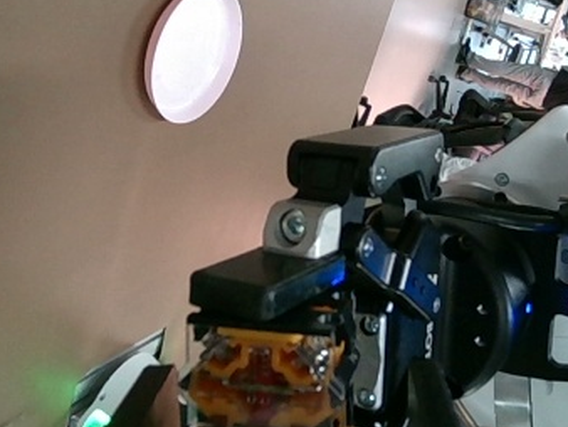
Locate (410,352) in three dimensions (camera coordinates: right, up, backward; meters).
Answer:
(0.041, -0.044, -0.213)

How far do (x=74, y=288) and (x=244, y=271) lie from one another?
0.722m

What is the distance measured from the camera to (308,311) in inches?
6.71

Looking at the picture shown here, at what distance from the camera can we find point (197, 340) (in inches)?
6.86

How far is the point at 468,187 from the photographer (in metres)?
0.263

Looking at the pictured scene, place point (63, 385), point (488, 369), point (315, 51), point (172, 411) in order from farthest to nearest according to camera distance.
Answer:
point (315, 51)
point (63, 385)
point (488, 369)
point (172, 411)

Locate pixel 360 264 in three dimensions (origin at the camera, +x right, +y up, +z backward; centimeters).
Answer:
(2.3, -1.5, -19.4)

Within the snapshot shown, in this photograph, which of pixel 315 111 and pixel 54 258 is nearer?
pixel 54 258

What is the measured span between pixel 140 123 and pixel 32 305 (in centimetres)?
24.5

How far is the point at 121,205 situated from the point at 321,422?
28.95 inches

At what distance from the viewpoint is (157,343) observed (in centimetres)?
111.9

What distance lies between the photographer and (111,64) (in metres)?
0.726

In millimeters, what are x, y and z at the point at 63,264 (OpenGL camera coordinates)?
(-261, -59, -806)

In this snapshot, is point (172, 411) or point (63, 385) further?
point (63, 385)

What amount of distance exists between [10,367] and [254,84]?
52.5 cm

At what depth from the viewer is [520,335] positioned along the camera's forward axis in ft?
0.816

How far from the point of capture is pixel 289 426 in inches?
6.43

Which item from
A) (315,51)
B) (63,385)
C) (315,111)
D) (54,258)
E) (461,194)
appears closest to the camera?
(461,194)

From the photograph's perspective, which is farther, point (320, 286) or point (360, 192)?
point (360, 192)

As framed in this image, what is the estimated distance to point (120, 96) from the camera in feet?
2.509

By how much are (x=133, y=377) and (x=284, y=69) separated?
1.825ft

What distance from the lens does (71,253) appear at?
0.809 meters

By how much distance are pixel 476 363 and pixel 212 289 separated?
0.396ft
